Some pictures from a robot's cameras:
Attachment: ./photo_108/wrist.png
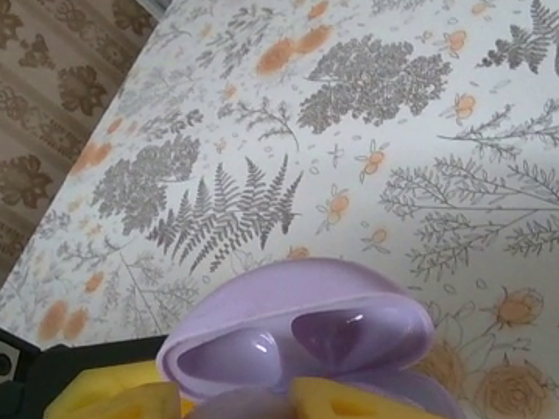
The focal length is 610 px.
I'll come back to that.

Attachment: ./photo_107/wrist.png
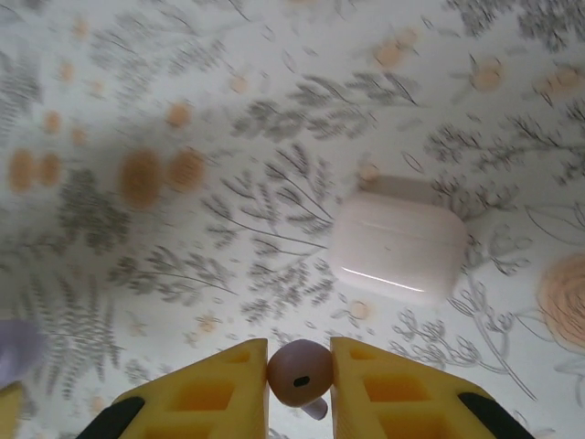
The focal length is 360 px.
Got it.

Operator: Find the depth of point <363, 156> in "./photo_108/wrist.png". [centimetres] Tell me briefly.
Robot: About 39 centimetres from the camera.
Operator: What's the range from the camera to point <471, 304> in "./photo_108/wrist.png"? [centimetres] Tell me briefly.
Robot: 30 centimetres, roughly.
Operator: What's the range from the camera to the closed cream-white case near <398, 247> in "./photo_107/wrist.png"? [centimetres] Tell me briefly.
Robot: Approximately 15 centimetres.
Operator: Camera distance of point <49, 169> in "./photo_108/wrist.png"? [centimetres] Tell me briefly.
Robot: The depth is 75 centimetres.
